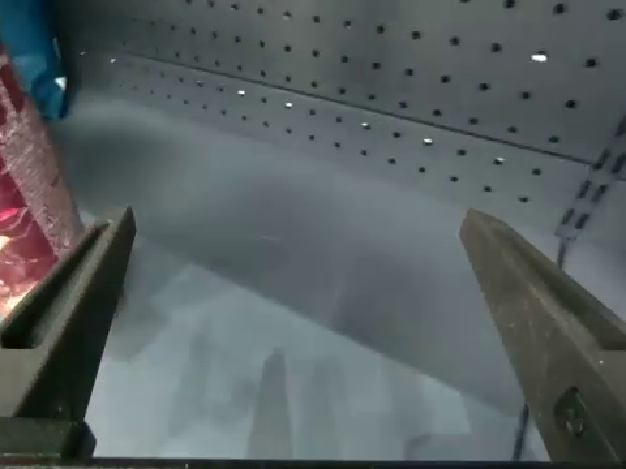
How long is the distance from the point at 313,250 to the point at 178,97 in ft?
0.754

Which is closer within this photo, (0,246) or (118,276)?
(118,276)

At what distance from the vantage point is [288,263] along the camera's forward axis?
1.018 feet

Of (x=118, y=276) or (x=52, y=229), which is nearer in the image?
(x=118, y=276)

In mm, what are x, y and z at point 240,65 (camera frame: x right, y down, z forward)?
(-63, -147, 365)

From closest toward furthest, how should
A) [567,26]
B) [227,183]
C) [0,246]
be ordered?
[0,246] < [567,26] < [227,183]

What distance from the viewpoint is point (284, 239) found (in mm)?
326

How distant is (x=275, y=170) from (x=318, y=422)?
0.219 meters

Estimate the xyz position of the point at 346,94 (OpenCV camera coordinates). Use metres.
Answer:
(0.025, -0.108, 0.332)

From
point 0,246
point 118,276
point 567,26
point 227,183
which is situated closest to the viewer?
point 118,276

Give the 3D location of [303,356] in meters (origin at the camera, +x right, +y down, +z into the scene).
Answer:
(-0.006, 0.074, 0.260)

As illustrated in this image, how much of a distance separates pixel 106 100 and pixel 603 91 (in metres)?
0.452

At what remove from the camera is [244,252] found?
0.316 metres

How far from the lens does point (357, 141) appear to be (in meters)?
0.354

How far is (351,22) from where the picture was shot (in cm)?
29.7

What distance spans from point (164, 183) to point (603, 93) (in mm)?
318

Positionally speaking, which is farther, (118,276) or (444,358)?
(444,358)

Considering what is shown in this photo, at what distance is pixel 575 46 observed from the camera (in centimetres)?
24.9

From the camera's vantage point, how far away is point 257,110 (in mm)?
386

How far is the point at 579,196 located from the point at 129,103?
42.5cm

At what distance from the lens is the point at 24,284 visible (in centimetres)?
20.5

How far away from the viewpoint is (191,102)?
418mm

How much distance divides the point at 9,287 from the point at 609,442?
242mm
